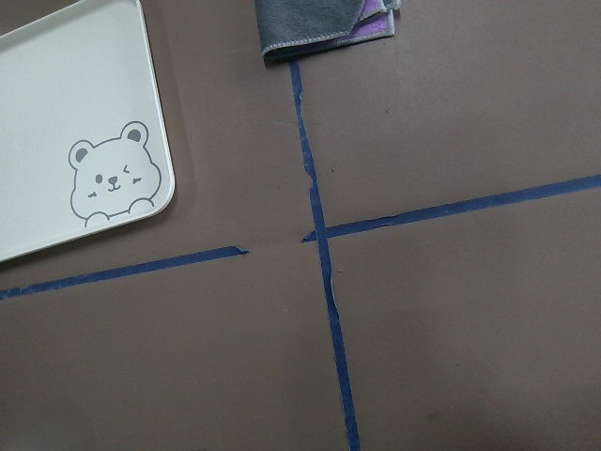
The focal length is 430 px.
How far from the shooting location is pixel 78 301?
46.4cm

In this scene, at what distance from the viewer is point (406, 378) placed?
37.6 cm

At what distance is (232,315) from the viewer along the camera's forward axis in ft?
1.380

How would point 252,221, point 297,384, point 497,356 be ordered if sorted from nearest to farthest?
point 497,356 → point 297,384 → point 252,221

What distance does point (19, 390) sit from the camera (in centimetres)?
47.0

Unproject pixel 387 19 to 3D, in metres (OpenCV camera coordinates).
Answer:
(0.081, -0.194, 0.411)

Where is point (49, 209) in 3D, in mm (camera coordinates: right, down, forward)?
(-282, -16, 484)

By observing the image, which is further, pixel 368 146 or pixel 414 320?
pixel 368 146

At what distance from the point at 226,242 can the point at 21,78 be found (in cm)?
33.4

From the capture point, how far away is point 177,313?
1.427 feet

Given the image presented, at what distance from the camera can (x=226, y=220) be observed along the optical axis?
17.03 inches

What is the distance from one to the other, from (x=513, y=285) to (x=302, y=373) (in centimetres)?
19.9

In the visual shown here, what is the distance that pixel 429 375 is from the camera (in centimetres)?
37.2

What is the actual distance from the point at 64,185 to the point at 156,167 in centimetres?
11.6

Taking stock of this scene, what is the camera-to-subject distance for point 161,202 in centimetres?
44.9

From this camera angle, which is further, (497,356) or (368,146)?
(368,146)

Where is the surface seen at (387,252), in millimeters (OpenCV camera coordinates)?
(77, 25, 392)

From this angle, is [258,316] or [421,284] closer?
[421,284]

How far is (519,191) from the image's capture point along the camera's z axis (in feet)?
1.216

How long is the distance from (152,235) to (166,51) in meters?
0.201

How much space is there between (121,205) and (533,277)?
40.3 centimetres

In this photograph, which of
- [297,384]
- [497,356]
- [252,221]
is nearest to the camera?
[497,356]

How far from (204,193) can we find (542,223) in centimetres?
31.2
